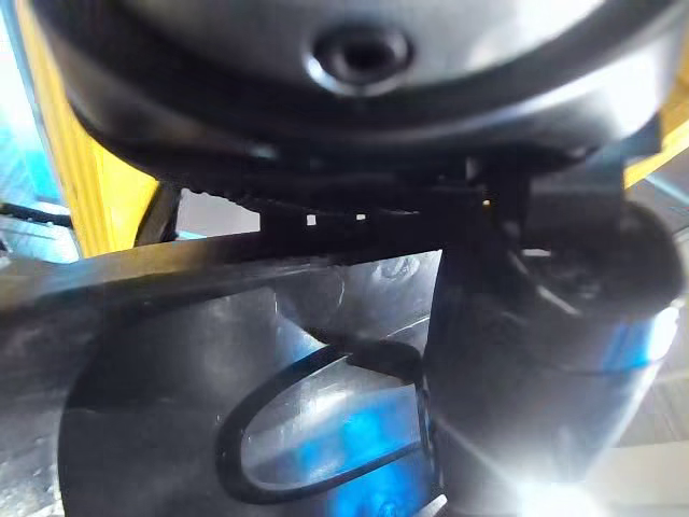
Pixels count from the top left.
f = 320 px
1. How much distance lies between the point at (x=617, y=225) and the point at (x=278, y=290), point to point?
A) 4.1 centimetres
B) 6.6 centimetres
B
2. Which is nearest the camera out of the point at (x=648, y=49) and the point at (x=99, y=387)?
A) the point at (x=99, y=387)
B) the point at (x=648, y=49)
B
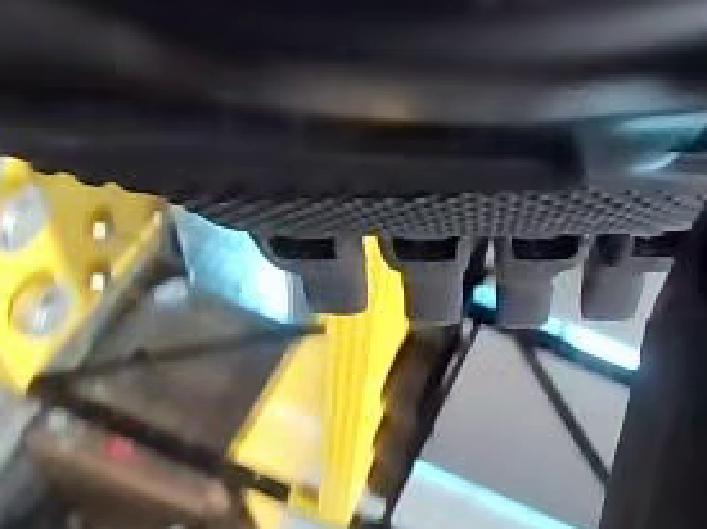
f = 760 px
3. How much distance lies between the point at (x=584, y=216) and the point at (x=664, y=224), point to point? In cm, please.
1.1 centimetres
4. Which is nearest the camera out of the point at (x=374, y=44) and the point at (x=137, y=186)?
A) the point at (x=374, y=44)
B) the point at (x=137, y=186)
A
